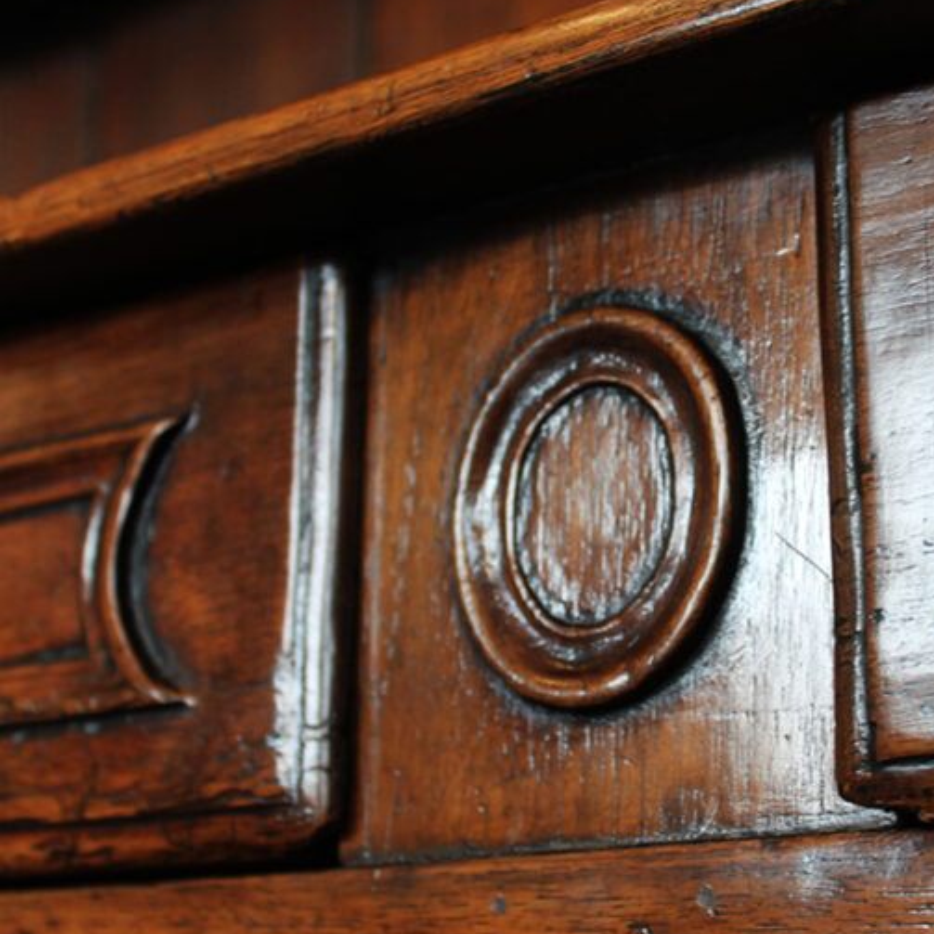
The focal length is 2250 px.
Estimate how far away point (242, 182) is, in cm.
49.2
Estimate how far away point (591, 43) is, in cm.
44.8
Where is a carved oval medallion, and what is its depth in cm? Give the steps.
Location: (595, 505)
Opposite edges: (554, 702), (632, 312)
Apparent size = sqrt((632 - 554)^2 + (702 - 312)^2) = 398 px
True size: about 8.3 cm
Distance from the camera = focal length * true size / apparent size = 2250 * 8.3 / 398 = 46.9 cm
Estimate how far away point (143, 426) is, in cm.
52.5
